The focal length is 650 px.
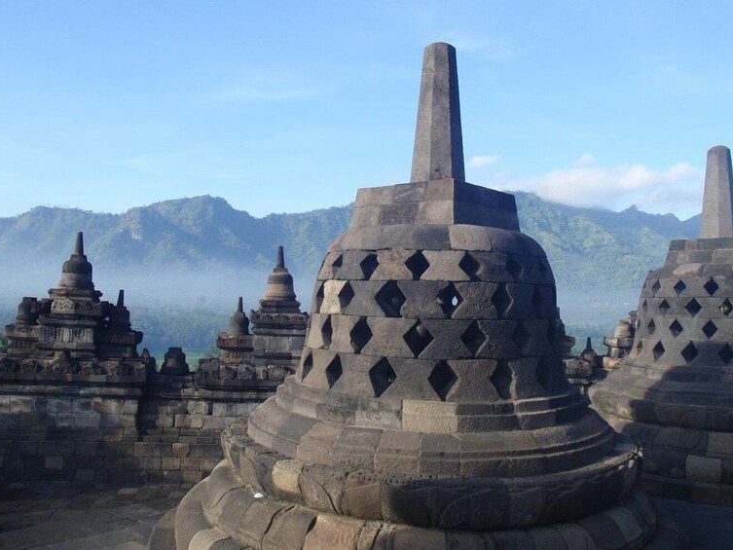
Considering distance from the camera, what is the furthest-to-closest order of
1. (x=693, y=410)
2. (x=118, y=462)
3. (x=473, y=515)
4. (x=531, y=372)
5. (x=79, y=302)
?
(x=79, y=302), (x=118, y=462), (x=693, y=410), (x=531, y=372), (x=473, y=515)

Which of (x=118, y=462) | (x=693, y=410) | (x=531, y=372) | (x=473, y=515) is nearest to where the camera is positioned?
(x=473, y=515)

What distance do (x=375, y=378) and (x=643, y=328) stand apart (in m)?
4.90

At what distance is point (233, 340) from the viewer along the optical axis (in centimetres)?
1573

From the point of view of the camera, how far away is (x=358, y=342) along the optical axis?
4352 mm

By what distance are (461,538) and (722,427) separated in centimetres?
428

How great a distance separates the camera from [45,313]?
1297 centimetres

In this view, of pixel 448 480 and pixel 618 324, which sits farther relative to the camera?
pixel 618 324

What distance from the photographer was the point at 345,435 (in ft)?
13.3

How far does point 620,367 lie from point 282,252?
1467 centimetres

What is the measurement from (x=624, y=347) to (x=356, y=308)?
10.2 metres

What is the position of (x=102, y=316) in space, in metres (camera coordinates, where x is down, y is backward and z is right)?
(0.84, -12.99, -5.30)

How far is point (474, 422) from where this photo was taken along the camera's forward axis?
3.98 m

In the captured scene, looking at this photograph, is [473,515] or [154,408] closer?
[473,515]

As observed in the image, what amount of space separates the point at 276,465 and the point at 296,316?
1256cm

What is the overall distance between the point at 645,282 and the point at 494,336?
4.60m

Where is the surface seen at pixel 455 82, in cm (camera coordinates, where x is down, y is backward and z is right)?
(-146, -489, 67)

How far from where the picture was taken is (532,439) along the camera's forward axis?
13.0 ft

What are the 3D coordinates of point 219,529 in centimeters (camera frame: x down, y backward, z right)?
(166, -422, -96)

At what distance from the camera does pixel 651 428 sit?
6877mm

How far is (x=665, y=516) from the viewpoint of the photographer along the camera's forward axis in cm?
465

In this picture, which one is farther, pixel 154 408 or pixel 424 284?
pixel 154 408

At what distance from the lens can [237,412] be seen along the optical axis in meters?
9.79
